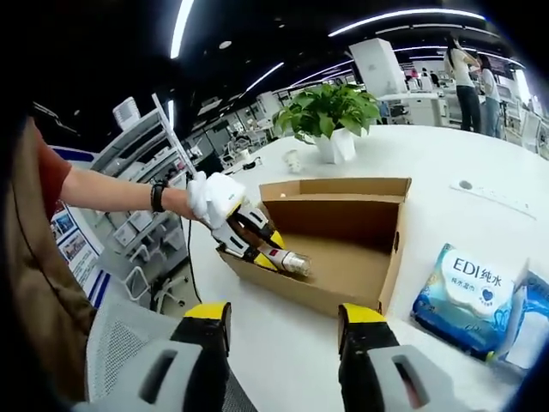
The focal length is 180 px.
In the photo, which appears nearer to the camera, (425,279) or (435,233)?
(425,279)

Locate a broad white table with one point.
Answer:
(446, 163)

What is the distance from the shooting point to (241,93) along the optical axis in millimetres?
4533

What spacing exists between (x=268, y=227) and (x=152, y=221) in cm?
203.7

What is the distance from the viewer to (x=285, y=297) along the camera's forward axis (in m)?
0.279

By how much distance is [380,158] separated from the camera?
537mm

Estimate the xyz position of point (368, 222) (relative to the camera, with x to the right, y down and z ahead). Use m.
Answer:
(0.136, 0.003, 0.272)

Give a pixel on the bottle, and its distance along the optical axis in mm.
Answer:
(290, 260), 291 mm

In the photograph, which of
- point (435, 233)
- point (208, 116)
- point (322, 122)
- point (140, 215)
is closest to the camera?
point (435, 233)

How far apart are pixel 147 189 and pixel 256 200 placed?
0.403 metres

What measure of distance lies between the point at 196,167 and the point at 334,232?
7.961ft

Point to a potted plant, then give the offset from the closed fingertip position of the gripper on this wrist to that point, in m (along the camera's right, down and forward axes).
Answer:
(333, 116), offset (0.145, -0.393, 0.372)

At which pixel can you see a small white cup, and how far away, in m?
(294, 160), 0.697 m

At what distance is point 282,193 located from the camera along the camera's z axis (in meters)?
0.453

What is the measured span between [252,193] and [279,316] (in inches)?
21.94

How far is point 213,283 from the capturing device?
381 millimetres

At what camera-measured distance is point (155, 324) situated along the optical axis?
0.618ft

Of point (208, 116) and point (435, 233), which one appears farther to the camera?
point (208, 116)

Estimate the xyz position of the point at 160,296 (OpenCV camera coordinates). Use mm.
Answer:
(-1298, 791, 1449)

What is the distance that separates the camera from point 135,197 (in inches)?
11.17

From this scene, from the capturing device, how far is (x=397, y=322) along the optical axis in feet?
0.566

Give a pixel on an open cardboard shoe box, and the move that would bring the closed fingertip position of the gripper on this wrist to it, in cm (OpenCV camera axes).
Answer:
(352, 225), offset (10.5, -4.8, 17.1)
